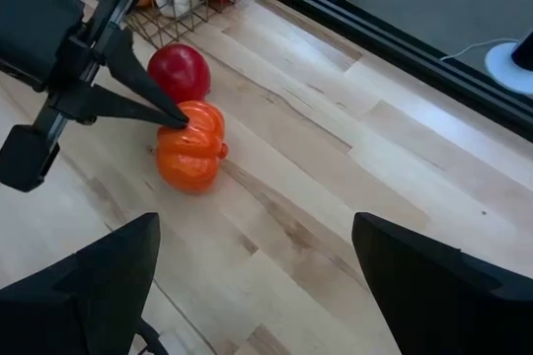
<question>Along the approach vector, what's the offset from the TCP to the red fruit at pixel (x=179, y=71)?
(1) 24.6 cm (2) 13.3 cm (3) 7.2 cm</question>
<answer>1</answer>
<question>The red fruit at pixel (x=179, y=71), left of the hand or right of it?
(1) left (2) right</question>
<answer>1</answer>
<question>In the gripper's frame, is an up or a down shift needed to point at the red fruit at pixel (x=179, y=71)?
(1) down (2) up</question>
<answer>2</answer>
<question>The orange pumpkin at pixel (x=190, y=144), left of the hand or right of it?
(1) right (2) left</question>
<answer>2</answer>
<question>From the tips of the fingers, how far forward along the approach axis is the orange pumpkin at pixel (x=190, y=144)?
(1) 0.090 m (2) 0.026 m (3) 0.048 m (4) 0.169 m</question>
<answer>4</answer>
